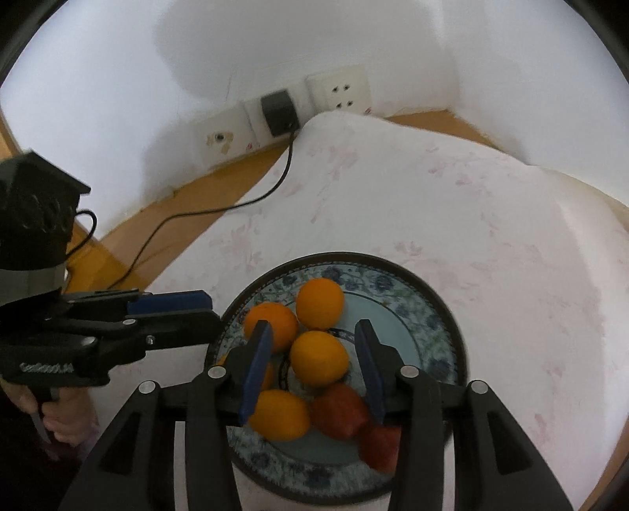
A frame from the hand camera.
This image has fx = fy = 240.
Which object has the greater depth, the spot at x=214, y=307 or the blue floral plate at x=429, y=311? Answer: the spot at x=214, y=307
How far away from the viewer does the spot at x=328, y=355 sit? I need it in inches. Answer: About 5.1 in from the camera.
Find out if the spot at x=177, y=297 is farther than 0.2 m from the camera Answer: no
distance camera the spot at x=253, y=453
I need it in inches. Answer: I'd say 4.7 in.
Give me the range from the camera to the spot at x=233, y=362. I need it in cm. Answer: Looks like 8.3 cm.
